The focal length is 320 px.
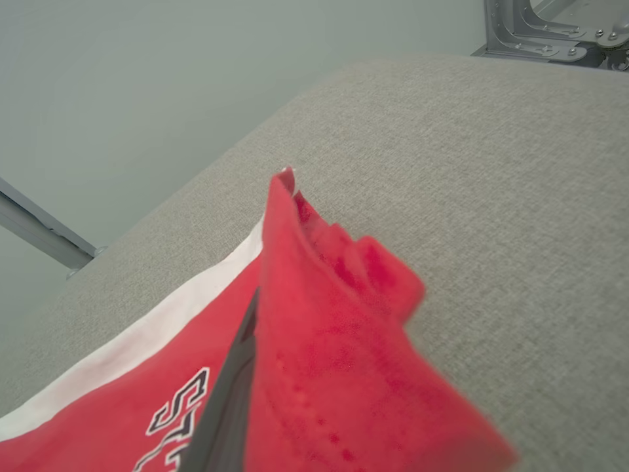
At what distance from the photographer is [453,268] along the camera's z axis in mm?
131

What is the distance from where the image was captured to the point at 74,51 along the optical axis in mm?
435

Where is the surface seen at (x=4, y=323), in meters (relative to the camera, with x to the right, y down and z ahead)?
(-0.596, 0.166, 0.535)

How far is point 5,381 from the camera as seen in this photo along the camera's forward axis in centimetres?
20.3

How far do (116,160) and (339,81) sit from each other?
1.368 feet

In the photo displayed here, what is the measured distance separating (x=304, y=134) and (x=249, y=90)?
0.38m

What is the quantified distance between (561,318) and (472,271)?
3.1cm

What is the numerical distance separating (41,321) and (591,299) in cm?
35.4

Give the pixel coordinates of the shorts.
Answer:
[327,341]

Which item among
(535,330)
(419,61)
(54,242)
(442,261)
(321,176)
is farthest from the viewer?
(54,242)

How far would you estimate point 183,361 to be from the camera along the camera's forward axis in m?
0.12

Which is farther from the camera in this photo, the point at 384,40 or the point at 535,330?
the point at 384,40

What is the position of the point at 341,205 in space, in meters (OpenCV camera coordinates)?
(0.014, -0.017, 0.183)

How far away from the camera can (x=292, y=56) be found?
59.2 centimetres

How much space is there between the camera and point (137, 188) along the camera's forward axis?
1.856 feet

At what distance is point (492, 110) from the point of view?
7.44 inches

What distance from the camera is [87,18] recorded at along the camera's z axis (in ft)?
1.40
